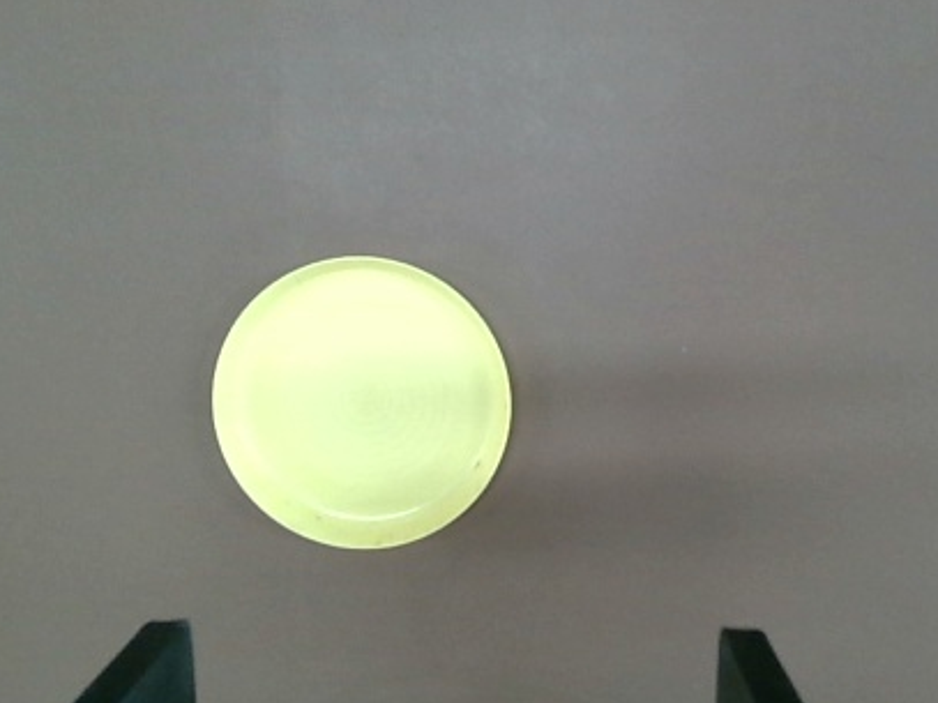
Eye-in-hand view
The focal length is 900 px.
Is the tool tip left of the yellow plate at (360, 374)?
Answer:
No
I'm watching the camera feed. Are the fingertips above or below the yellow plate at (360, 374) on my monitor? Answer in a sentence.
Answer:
In the 2D image, the fingertips are below the yellow plate at (360, 374).
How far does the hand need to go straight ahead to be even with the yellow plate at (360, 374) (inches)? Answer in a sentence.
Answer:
Ignoring sideways offset, the yellow plate at (360, 374) is ahead of the fingertips along the approach axis by 15.9 inches.
